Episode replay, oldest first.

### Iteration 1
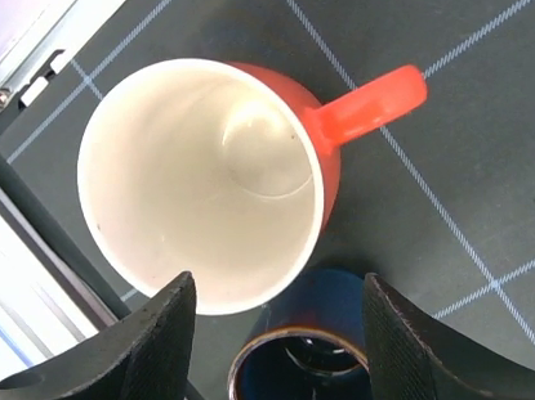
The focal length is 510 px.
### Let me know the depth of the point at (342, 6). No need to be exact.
about 24cm

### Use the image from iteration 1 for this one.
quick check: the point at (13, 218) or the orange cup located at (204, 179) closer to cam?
the orange cup located at (204, 179)

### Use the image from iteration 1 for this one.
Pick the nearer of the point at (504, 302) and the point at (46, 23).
the point at (504, 302)


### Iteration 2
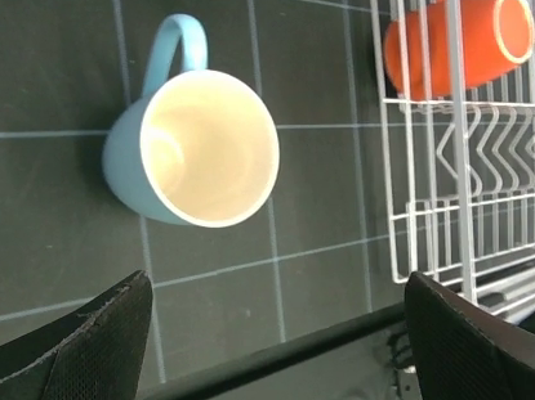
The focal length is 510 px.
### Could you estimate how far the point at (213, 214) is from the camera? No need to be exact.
about 29cm

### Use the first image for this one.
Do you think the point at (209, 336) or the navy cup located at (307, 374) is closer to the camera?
the navy cup located at (307, 374)


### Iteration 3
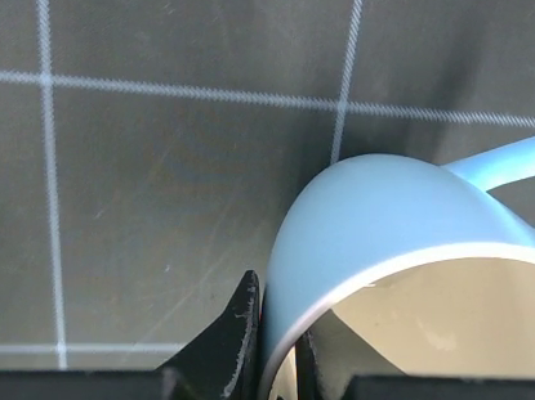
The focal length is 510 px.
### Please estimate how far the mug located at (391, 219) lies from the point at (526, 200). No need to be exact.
about 14cm

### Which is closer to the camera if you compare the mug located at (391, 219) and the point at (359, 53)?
the mug located at (391, 219)

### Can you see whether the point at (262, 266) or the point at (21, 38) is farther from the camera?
the point at (262, 266)

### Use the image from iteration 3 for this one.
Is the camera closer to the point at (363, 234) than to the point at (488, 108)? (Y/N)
Y


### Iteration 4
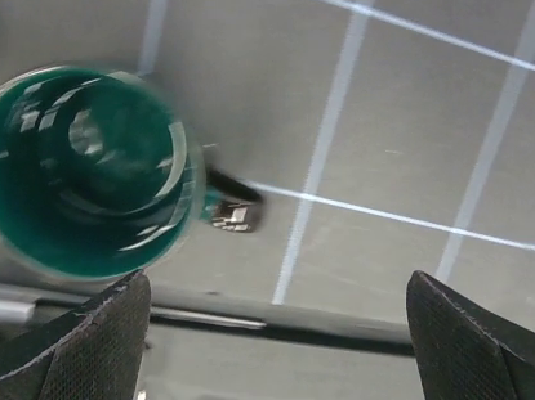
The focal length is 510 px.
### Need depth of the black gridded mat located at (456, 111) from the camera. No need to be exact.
about 30cm


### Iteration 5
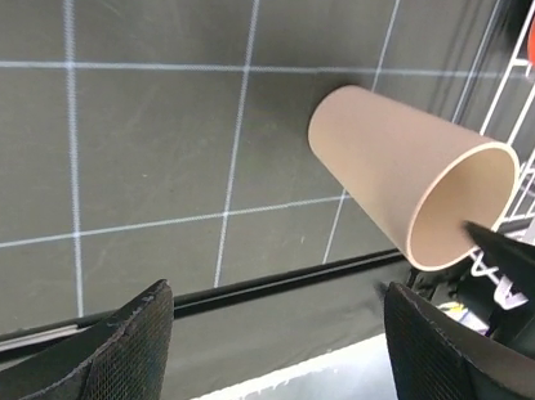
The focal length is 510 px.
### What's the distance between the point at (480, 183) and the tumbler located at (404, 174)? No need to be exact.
about 7cm

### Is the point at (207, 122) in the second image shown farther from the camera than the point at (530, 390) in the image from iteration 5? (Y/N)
Y


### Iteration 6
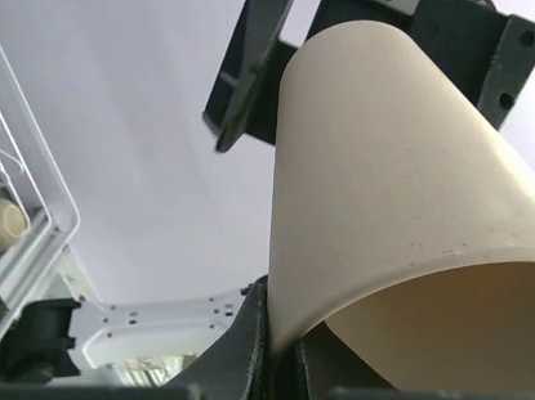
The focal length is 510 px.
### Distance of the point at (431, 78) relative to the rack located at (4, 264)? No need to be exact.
about 69cm

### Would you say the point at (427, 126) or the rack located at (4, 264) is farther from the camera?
the rack located at (4, 264)

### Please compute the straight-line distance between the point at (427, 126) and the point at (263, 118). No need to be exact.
about 15cm

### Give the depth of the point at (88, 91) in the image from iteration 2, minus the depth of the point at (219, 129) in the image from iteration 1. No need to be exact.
8cm

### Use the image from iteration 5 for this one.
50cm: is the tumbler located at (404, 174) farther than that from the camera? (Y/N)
N

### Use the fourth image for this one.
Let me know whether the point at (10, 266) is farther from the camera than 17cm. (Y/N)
Y

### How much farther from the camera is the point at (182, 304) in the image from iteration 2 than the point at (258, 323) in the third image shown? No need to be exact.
26cm

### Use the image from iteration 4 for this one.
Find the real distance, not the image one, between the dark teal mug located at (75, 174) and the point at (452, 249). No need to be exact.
about 23cm

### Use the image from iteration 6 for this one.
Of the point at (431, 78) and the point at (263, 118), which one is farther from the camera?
the point at (263, 118)

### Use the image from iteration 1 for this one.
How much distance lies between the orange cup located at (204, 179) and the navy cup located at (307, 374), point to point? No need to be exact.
about 11cm

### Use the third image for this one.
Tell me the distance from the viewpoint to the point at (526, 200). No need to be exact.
about 22cm

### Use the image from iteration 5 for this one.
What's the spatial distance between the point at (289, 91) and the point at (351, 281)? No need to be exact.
about 22cm

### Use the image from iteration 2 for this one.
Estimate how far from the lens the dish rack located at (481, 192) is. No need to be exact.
about 58cm

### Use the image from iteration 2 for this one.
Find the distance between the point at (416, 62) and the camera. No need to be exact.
about 43cm

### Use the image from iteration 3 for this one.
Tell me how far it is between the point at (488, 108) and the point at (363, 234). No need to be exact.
about 13cm

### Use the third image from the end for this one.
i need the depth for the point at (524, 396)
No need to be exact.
about 8cm

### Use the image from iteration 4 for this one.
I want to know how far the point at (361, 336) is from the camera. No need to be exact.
about 34cm

